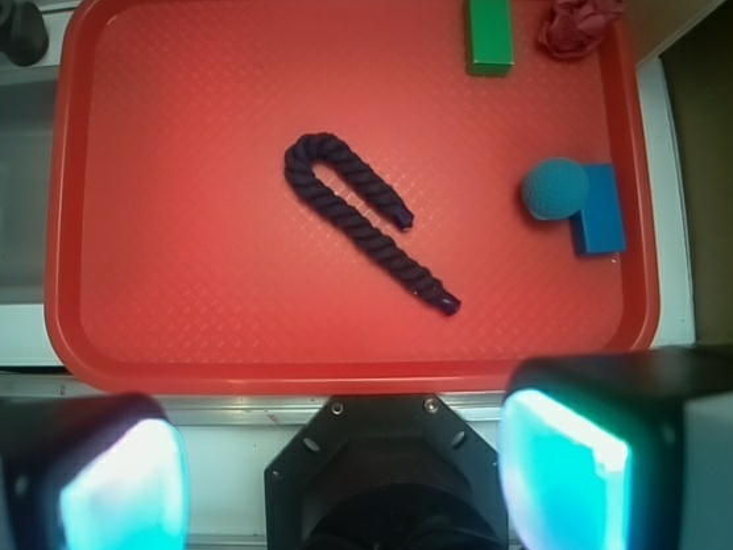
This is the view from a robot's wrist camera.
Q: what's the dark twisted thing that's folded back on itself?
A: A piece of rope
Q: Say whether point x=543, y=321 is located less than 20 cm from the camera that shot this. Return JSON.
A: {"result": false}
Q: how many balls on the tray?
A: There is one ball on the tray.
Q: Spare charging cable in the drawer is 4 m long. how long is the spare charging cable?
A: The spare charging cable is 4 m long.
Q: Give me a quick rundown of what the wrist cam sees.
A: A red tray holds a dark twisted rope bent into a hook shape near the middle. A green block and a crumpled reddish item are at the top right, with a blue textured ball and a blue block below them. Two gripper fingers with a bright cyan glow show at the bottom corners.
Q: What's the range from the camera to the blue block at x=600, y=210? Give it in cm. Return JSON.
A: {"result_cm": 30}
